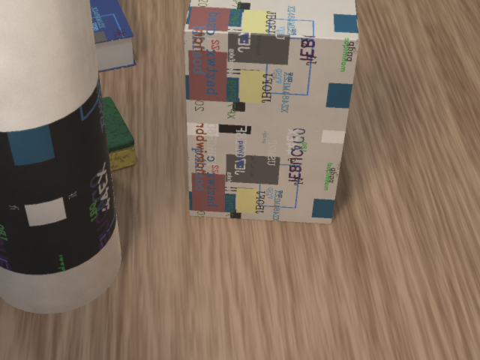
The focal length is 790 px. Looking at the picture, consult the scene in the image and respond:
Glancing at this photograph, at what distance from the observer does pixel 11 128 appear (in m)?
0.400

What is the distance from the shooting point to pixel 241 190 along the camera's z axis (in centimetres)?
55.2

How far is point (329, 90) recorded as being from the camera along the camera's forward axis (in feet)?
1.594

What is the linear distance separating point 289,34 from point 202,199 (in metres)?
0.150

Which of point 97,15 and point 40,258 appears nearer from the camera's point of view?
point 40,258

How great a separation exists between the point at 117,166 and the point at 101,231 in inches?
4.76

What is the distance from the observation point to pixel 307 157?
0.526m

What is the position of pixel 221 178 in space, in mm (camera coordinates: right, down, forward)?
(-13, -1, 544)

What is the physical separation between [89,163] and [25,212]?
0.045 meters

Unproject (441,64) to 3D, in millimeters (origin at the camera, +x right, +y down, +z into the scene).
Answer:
(180, -103, 711)

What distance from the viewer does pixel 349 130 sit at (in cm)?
64.4

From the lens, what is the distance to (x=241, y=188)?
21.65 inches

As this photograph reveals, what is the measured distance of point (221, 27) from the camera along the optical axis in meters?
0.464

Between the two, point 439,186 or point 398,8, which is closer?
point 439,186

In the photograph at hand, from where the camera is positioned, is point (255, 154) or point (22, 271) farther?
point (255, 154)

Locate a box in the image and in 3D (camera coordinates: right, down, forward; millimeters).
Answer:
(268, 106), at (18, -46, 497)

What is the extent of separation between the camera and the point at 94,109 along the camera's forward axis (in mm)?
433

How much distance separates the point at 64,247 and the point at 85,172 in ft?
0.177
